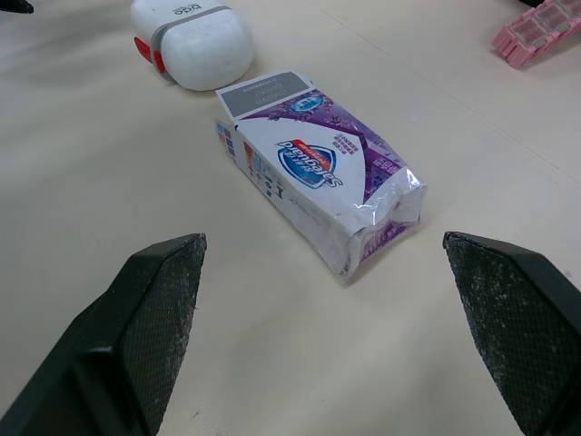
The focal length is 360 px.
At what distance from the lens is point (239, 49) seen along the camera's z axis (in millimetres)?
246

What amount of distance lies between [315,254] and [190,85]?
15.6 centimetres

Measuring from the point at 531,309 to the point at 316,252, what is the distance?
118 millimetres

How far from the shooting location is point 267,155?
0.177 meters

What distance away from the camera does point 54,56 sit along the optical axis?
0.276m

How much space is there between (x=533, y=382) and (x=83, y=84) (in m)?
0.311

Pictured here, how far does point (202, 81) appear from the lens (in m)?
0.246

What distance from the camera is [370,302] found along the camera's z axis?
0.527 feet

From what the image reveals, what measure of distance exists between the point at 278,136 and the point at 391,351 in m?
0.116

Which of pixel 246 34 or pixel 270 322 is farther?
pixel 246 34

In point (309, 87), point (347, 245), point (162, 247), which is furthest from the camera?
point (309, 87)

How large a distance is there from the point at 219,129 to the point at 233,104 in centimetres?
1.9

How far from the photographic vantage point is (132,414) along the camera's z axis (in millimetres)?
63

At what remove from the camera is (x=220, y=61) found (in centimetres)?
24.1

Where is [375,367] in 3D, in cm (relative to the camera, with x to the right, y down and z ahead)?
(3.3, 5.9, 14.0)

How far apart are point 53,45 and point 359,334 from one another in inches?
12.59

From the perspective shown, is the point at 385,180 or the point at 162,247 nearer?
the point at 162,247

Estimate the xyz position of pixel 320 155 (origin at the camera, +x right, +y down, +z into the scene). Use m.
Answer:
(0.013, -0.031, 0.175)

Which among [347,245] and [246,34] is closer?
[347,245]

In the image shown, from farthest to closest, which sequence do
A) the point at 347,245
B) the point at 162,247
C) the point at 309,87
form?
the point at 309,87, the point at 347,245, the point at 162,247

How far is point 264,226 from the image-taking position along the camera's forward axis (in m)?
0.190

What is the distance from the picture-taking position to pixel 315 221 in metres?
0.164

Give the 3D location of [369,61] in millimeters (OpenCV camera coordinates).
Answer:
(59, -122, 271)
